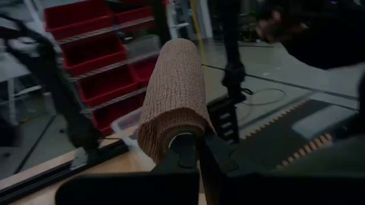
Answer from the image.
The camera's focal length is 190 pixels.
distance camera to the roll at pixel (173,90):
0.11 m
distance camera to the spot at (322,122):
0.72 m
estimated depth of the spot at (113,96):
1.92 m
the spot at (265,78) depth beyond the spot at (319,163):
2.39 m
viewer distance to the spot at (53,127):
3.44 m
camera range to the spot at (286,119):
1.84 m
